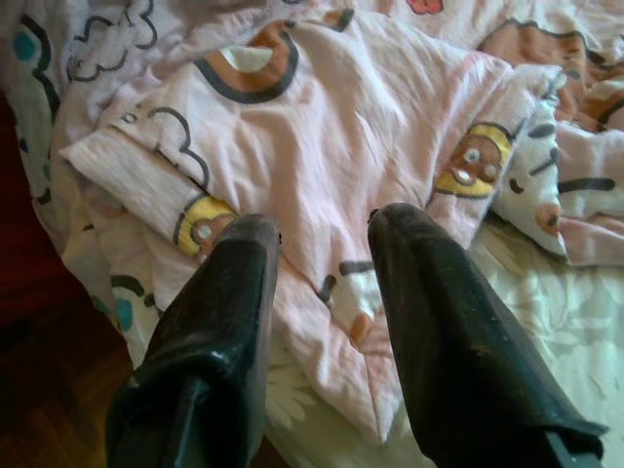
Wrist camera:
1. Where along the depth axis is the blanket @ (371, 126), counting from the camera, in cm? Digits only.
34.4
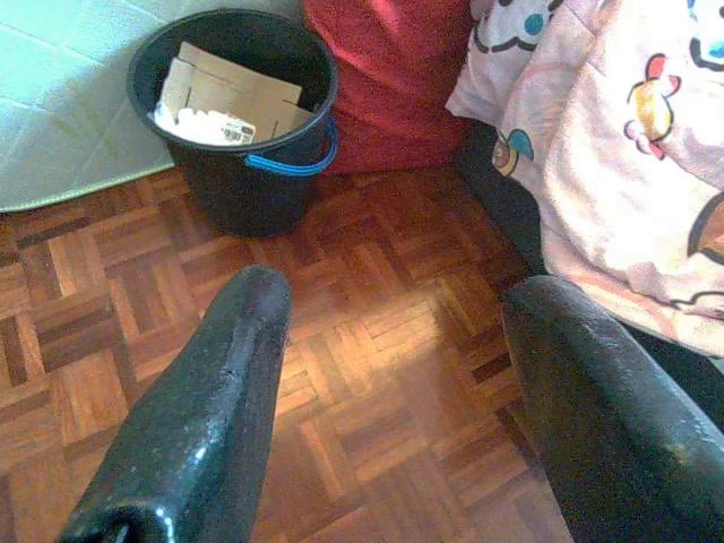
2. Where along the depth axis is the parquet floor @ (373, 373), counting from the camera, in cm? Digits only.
77.2
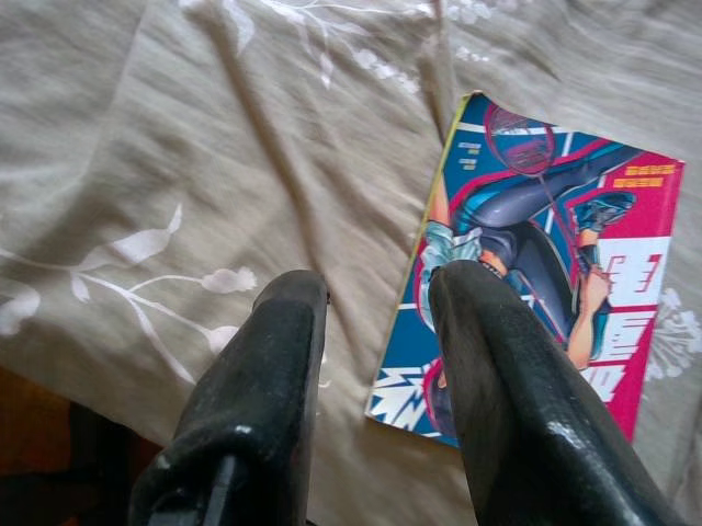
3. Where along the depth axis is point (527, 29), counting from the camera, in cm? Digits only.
31.3
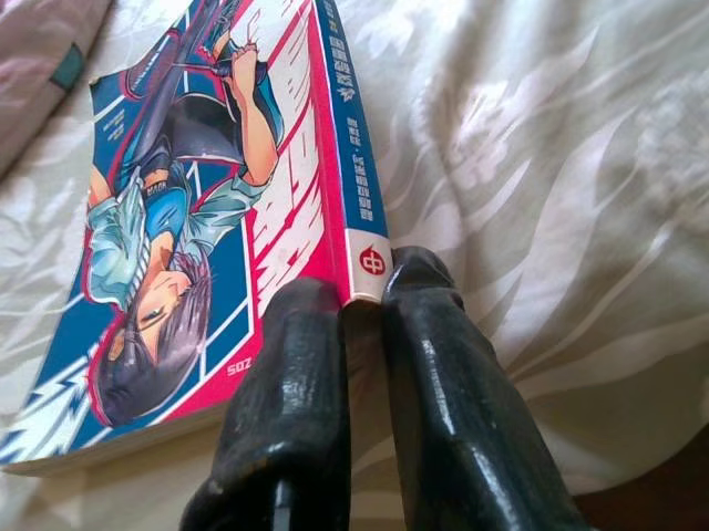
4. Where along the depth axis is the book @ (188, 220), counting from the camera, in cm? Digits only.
18.2
